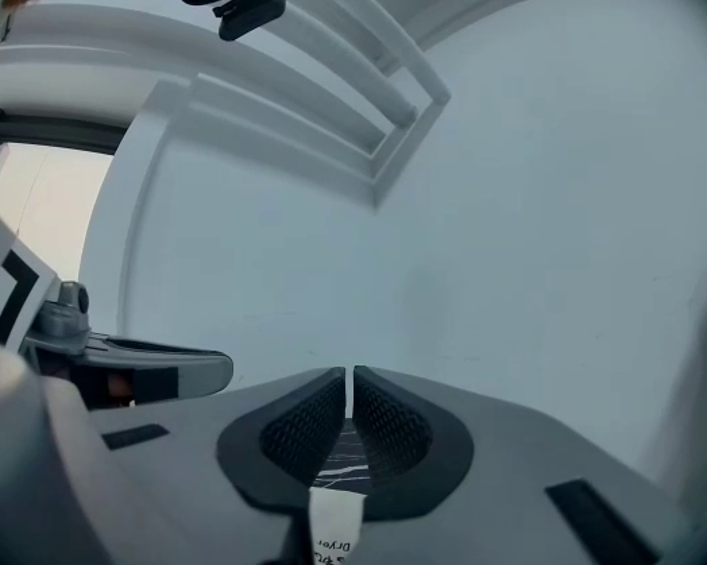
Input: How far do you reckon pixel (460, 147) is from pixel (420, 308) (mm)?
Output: 710
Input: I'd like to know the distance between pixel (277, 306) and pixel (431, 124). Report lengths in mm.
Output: 1067
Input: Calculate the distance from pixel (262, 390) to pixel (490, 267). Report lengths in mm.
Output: 764
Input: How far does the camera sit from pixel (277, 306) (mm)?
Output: 613
